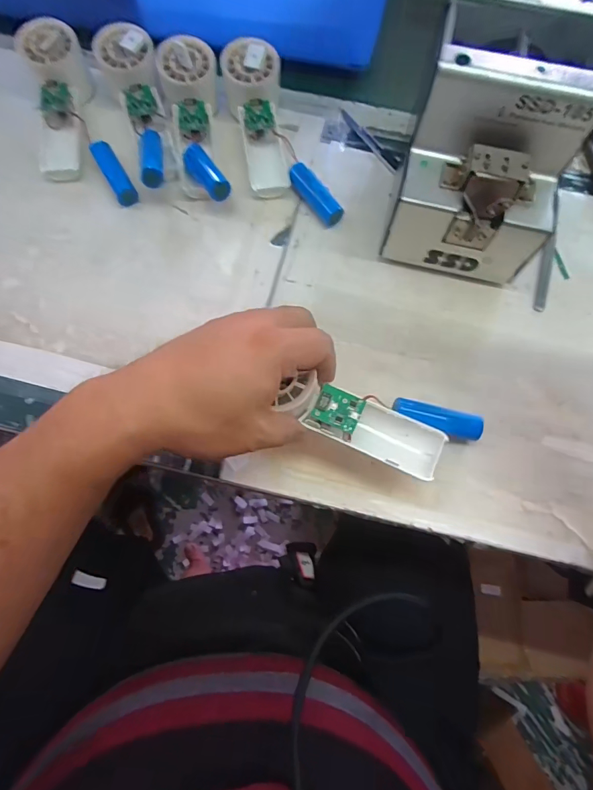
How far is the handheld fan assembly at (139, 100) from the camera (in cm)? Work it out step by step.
Endpoints: (112, 23), (171, 180)
True span: about 16.9 cm
Apparent span = sqrt((171 - 112)^2 + (180 - 23)^2) = 168 px
Focal length: about 420 px
Distance from the camera = focal length * true span / apparent span = 420 * 16.9 / 168 = 42.2 cm
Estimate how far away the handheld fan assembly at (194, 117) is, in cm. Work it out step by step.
Endpoints: (182, 35), (202, 198)
True span: about 16.4 cm
Apparent span = sqrt((202 - 182)^2 + (198 - 35)^2) = 164 px
Distance from the camera = focal length * true span / apparent span = 420 * 16.4 / 164 = 42.0 cm
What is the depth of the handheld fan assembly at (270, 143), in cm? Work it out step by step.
Endpoints: (247, 37), (327, 227)
True span: about 20.6 cm
Apparent span = sqrt((327 - 247)^2 + (227 - 37)^2) = 206 px
Distance from the camera = focal length * true span / apparent span = 420 * 20.6 / 206 = 42.0 cm
